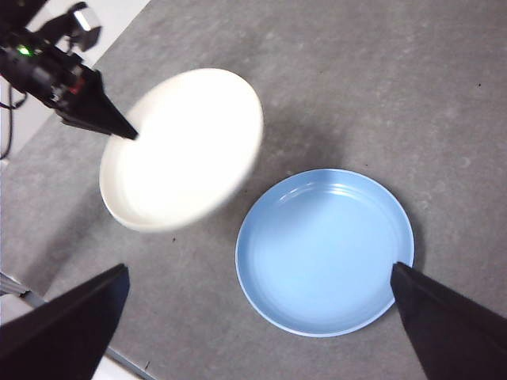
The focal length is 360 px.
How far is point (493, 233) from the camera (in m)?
0.370
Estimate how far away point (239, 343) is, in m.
0.396
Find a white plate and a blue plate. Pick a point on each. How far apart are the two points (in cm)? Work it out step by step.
White plate: pixel (198, 123), depth ≈ 41.0 cm
Blue plate: pixel (322, 237), depth ≈ 42.1 cm
Gap across the image ≈ 19.7 cm
Depth gap = 42.1 - 41.0 = 1.1 cm
Total distance = √(gap across the image² + depth gap²) = √(19.7² + 1.1²) = 19.7 cm
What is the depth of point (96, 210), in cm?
58.2
